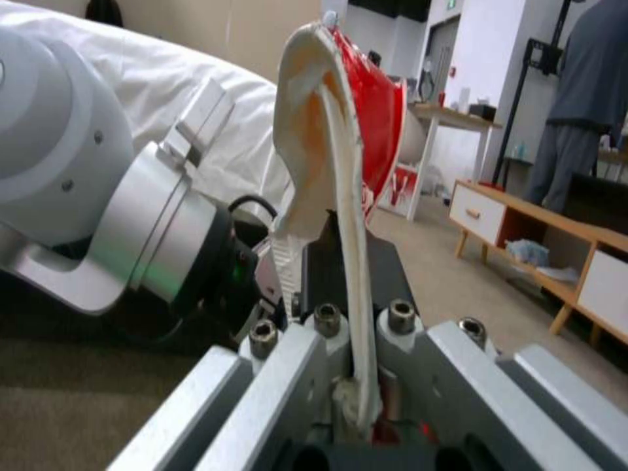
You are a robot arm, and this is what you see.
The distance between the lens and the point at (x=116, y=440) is 24 in.
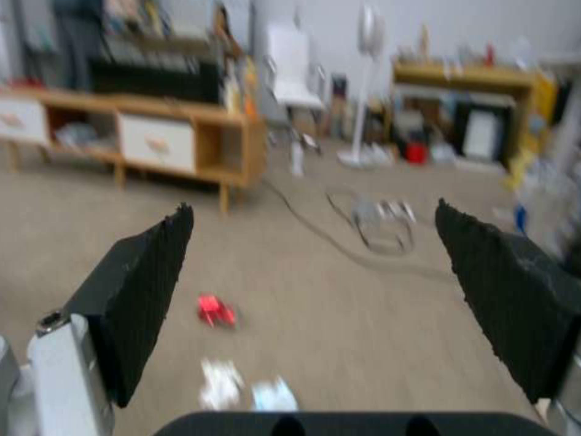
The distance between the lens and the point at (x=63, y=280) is 41 in.
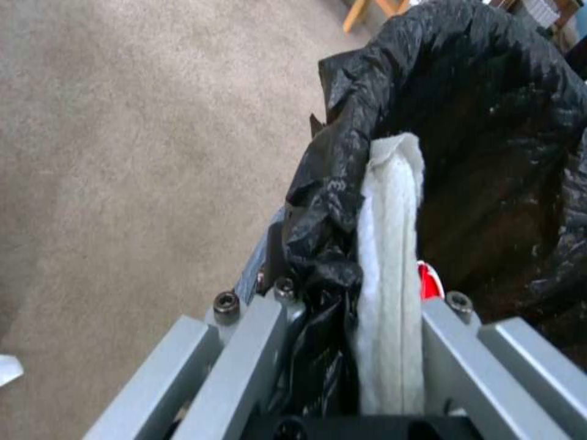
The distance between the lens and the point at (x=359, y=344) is 4 in.
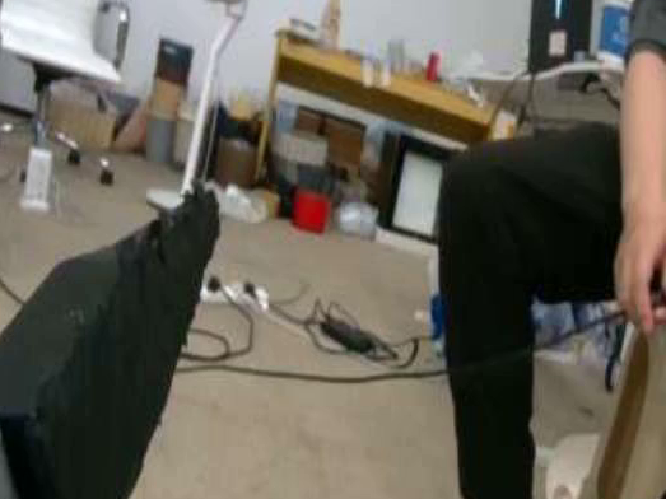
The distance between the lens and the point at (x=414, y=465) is 52 in.
